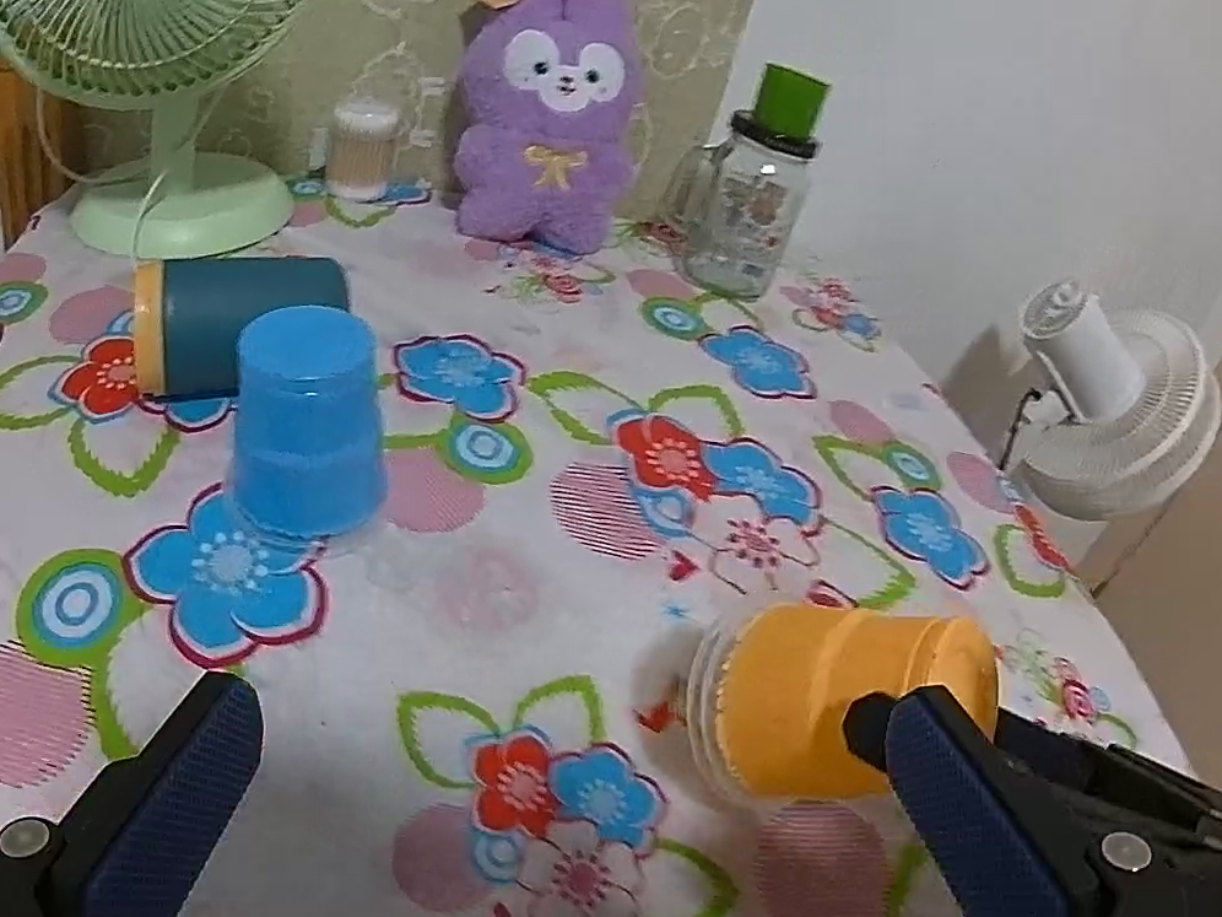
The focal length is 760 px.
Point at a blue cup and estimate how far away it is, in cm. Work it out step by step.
Position in the image: (306, 478)
Edge pixels: (308, 306), (308, 539)
Size in the image = 539 - 306 = 233 px
Real size ≈ 9.2 cm
Depth = focal length × real size / size in the image = 760 × 9.2 / 233 = 30.0 cm
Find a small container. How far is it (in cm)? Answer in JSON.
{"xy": [361, 151], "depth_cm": 54.9}
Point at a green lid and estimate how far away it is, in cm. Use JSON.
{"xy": [790, 96], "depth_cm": 49.4}
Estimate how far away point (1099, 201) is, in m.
0.749
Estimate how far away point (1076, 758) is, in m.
0.179
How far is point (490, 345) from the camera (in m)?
0.446
